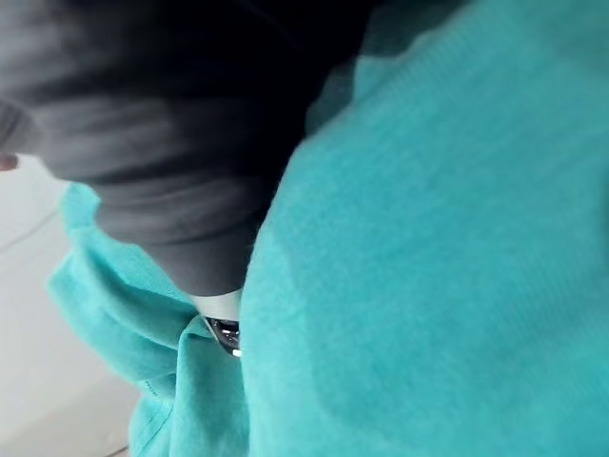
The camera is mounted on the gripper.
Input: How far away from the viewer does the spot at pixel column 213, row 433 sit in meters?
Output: The camera is 0.092 meters from the spot at pixel column 213, row 433.
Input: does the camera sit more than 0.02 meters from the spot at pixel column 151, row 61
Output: yes
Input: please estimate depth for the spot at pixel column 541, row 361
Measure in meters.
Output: Maybe 0.051 meters.
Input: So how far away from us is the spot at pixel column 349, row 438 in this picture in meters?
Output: The spot at pixel column 349, row 438 sits about 0.056 meters away.
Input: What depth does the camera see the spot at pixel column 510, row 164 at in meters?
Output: 0.048 meters or so.
